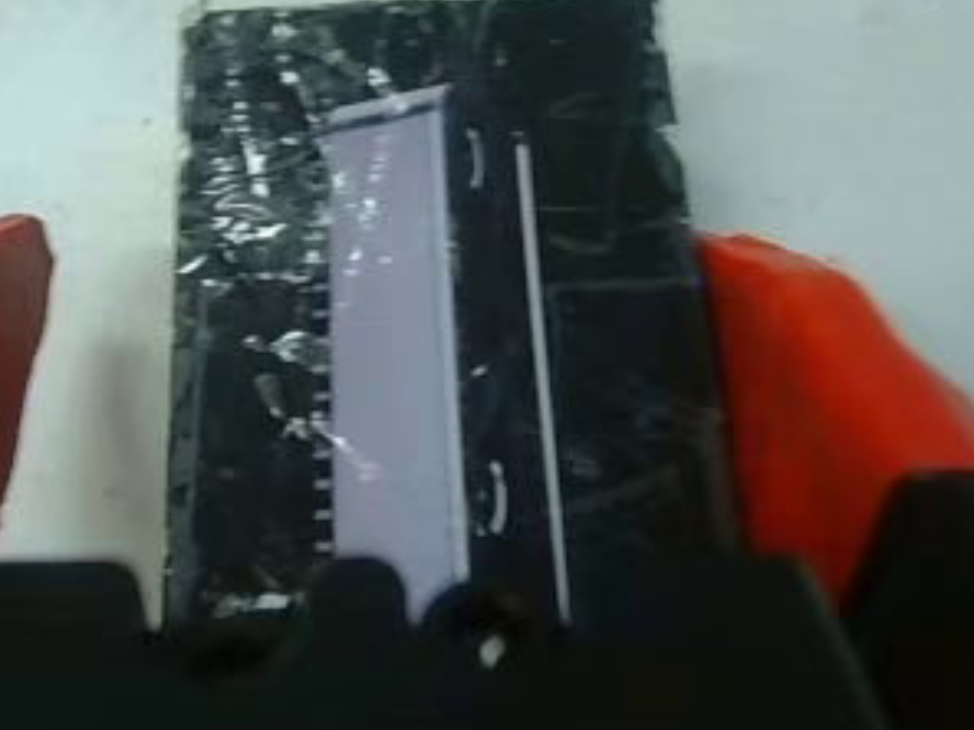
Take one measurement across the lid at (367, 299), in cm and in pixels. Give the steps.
Real span ≈ 5.7 cm
Edges: (176, 299), (699, 299)
Span in the image = 699 - 176 = 523 px
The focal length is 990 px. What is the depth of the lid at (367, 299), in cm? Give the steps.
Depth = focal length · real span / span in the image = 990 · 5.7 / 523 = 10.8 cm
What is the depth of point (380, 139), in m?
0.114
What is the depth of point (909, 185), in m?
0.138
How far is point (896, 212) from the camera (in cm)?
13.7
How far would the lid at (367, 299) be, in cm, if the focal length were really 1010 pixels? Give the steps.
Depth = focal length · real span / span in the image = 1010 · 5.7 / 523 = 11.0 cm
